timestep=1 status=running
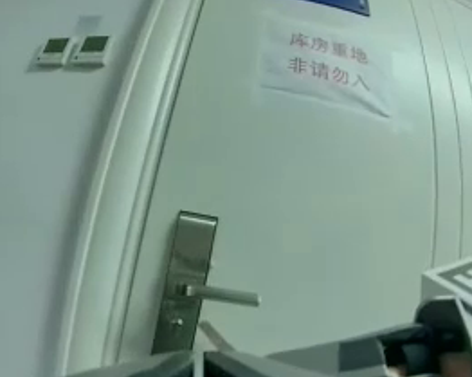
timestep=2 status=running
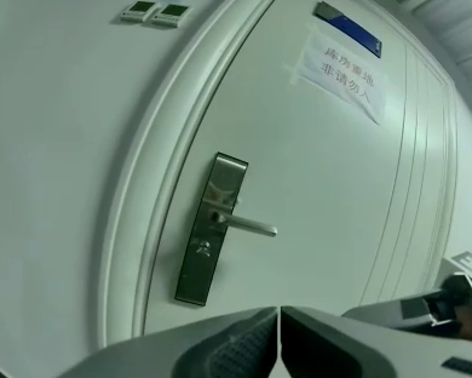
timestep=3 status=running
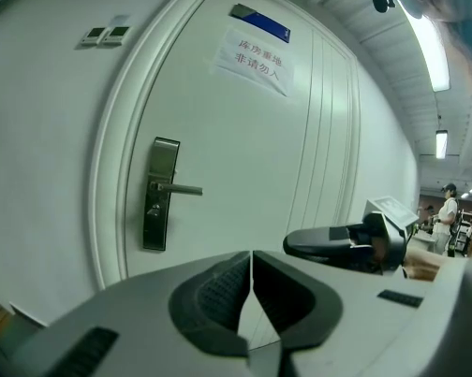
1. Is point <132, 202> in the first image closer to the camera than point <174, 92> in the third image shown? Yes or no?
no
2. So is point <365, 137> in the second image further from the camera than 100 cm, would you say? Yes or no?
no
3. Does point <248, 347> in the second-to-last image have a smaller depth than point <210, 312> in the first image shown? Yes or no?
yes
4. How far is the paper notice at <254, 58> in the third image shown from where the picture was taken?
41.1 cm
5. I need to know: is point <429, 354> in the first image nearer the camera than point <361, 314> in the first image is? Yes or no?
yes
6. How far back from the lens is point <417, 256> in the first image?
49.0 cm
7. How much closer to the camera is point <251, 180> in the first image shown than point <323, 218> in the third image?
11.1 cm
